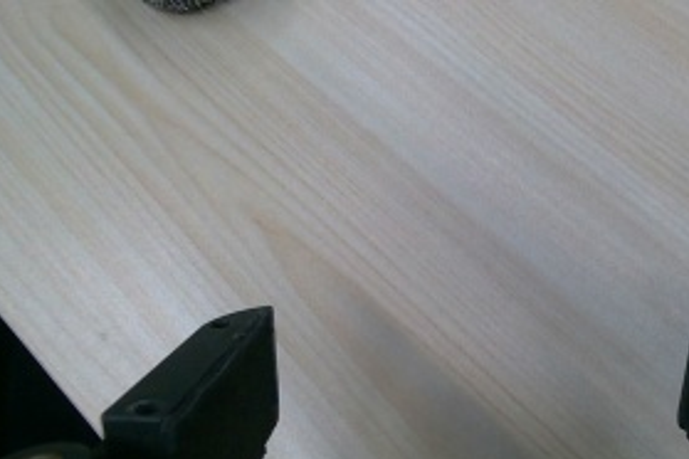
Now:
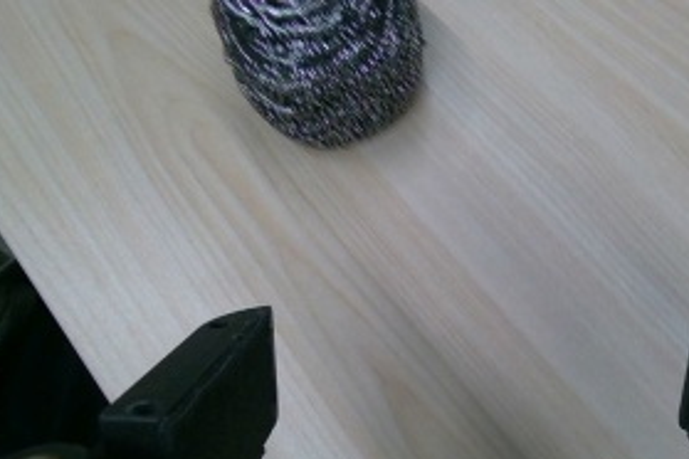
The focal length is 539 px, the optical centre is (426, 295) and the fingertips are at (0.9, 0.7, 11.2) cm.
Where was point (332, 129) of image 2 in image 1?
out of view
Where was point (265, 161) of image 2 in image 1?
[129, 33]
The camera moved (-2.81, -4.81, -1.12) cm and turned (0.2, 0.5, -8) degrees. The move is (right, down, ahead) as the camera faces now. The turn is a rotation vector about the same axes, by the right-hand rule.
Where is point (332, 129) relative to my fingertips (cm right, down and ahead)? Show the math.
Match in image 1: out of view, so can't triangulate
Depth by eye: about 15.9 cm
Right of the camera = (x - centre x) * depth / focal length = (332 - 426) * 15.9 / 539 = -2.8 cm
Down from the camera = (y - centre y) * depth / focal length = (129 - 295) * 15.9 / 539 = -4.9 cm
Offset = (right, down, depth) - fingertips = (-2.8, -4.9, 15.9) - (0.9, 0.7, 11.2) = (-3.7, -5.6, 4.7) cm
Between the fingers? no
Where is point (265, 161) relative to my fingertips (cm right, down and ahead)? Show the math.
Match in image 1: (129, 33)
Lens distortion: small
Corrected for the turn = (129, 33) rotated by (-0.2, -0.5, 8) degrees = (163, -5)
Shift in y = -5 - 161 = -166 px
Pixels from centre = -5 - 295 = -300 px
Depth = (focal length * move down - pixels from centre * move ahead) / shift = (539 * (-4.81) - (-300) * (-1.12)) / (-166) = (-2592.59 - 336) / (-166) = -2928.59 / (-166) = 17.6 cm
Right of the camera = (x - centre x) * depth / focal length = (265 - 426) * 17.6 / 539 = -5.3 cm
Down from the camera = (y - centre y) * depth / focal length = (161 - 295) * 17.6 / 539 = -4.4 cm
Offset = (right, down, depth) - fingertips = (-5.3, -4.4, 17.6) - (0.9, 0.7, 11.2) = (-6.2, -5.1, 6.4) cm
Between the fingers? no
